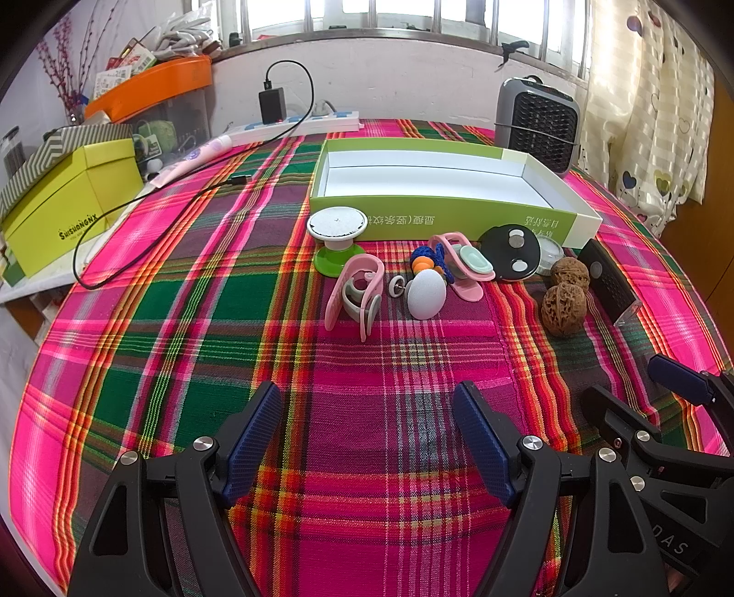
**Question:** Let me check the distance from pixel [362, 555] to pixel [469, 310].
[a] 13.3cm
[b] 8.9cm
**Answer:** a

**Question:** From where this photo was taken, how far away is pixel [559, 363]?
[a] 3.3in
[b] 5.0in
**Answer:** b

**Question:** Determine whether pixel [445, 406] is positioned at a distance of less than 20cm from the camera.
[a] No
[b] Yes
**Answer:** b

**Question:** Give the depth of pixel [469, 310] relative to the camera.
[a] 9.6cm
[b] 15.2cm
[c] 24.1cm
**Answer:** b

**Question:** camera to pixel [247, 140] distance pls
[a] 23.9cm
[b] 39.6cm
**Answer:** b

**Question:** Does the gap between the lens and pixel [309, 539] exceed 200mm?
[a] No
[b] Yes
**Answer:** a

